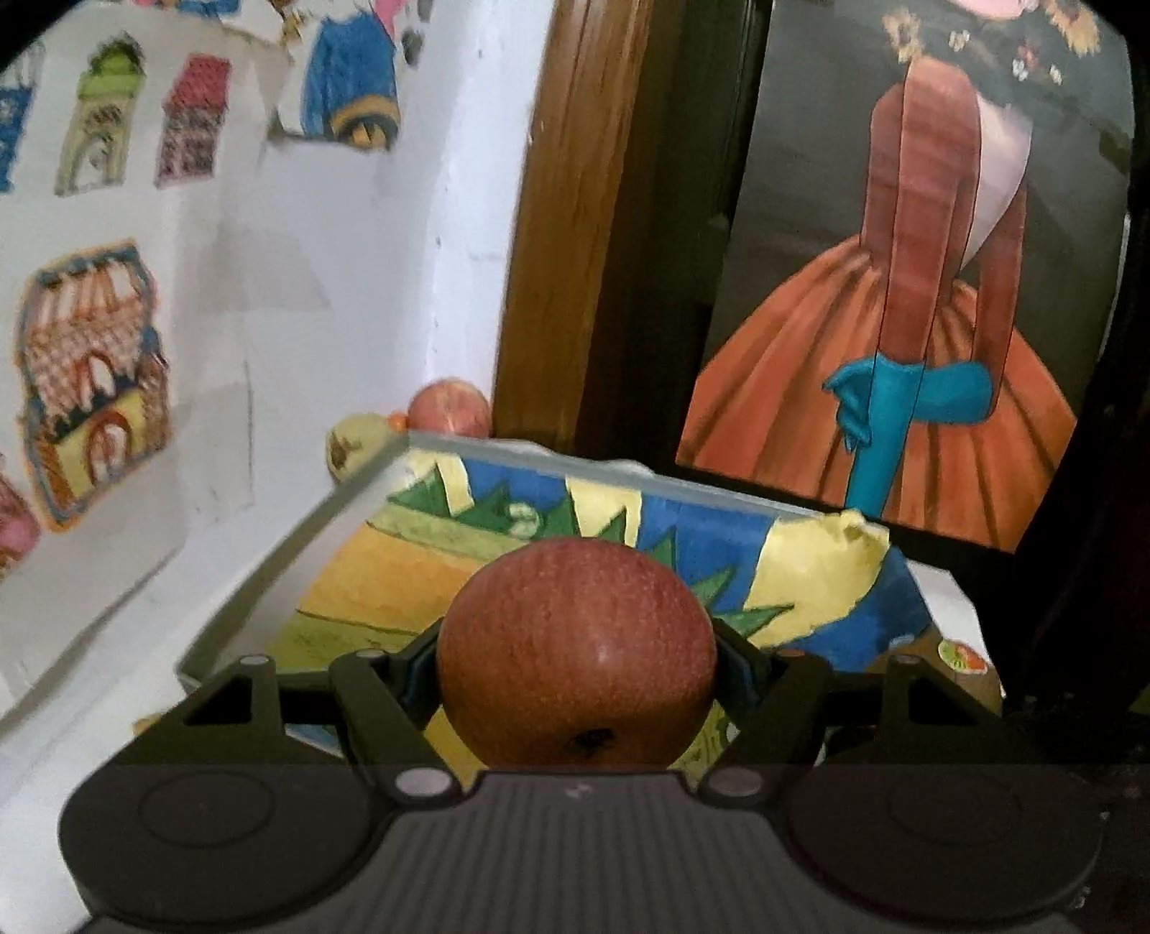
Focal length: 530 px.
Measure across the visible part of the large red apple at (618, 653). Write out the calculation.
Physical span ~ 6.1 cm
Edges: (437, 652), (716, 654)
Span in the image = sqrt((716 - 437)**2 + (654 - 652)**2) = 279 px
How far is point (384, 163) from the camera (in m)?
0.294
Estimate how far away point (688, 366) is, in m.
0.634
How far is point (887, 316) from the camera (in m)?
0.547
